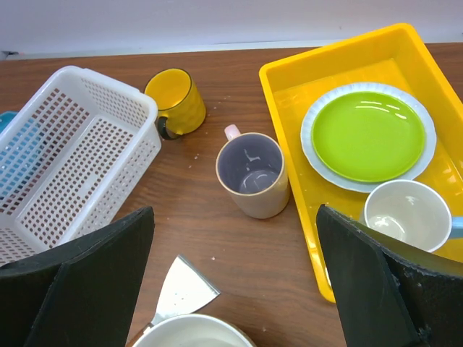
**Question:** If some code reports x(the yellow mug located at 172,88) < x(the purple-lined cream mug located at 249,164) for this photo, which way across the image, left or right, does its x-axis run?
Options: right | left
**Answer:** right

**Question:** From the camera's perspective, should a hand pushing the yellow mug located at 172,88 sideways away from the gripper start on its left or right side?
Options: left | right
**Answer:** right

